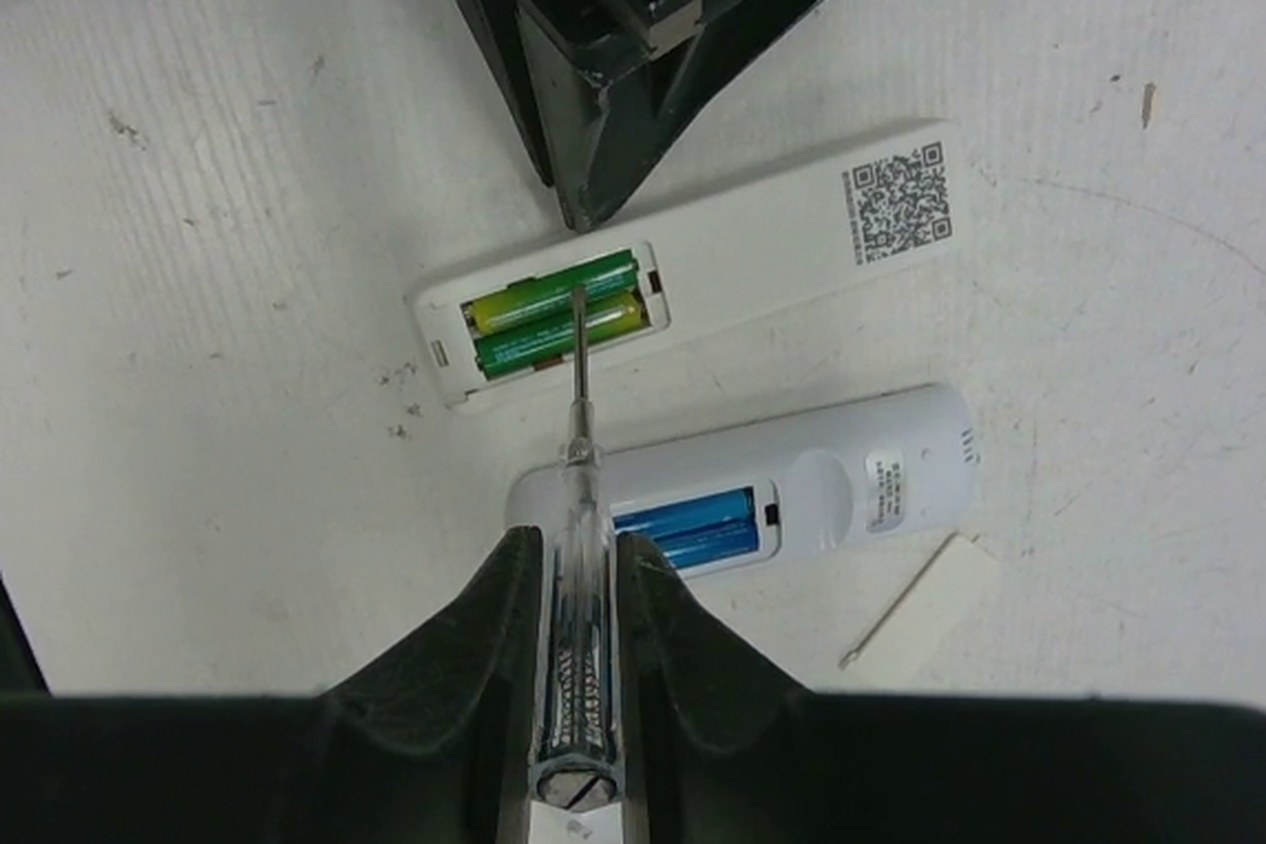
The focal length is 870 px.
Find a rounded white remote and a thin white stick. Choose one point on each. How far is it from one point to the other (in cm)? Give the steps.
Rounded white remote: at (864, 473), depth ≈ 25.3 cm
Thin white stick: at (900, 602), depth ≈ 29.6 cm
Difference across the image ≈ 5.2 cm
Depth difference = 29.6 - 25.3 = 4.3 cm
Total distance = sqrt(difference across the image^2 + depth difference^2) = sqrt(5.2^2 + 4.3^2) = 6.7 cm
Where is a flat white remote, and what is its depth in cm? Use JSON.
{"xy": [776, 233], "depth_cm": 24.3}
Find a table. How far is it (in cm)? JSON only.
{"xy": [157, 177], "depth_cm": 21.1}
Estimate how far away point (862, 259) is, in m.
0.25
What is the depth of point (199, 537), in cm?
24.4
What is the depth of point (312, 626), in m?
0.26
